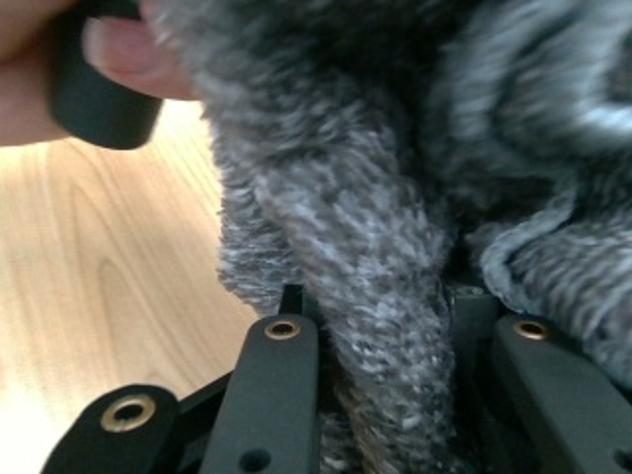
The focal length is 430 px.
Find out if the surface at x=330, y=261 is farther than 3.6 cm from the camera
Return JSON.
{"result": true}
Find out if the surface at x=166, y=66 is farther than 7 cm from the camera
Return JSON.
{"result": true}
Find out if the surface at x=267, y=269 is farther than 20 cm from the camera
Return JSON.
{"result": false}
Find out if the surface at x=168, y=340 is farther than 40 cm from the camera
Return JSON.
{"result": false}
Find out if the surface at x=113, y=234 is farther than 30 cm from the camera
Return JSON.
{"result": false}
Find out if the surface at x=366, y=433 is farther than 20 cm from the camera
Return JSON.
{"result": false}
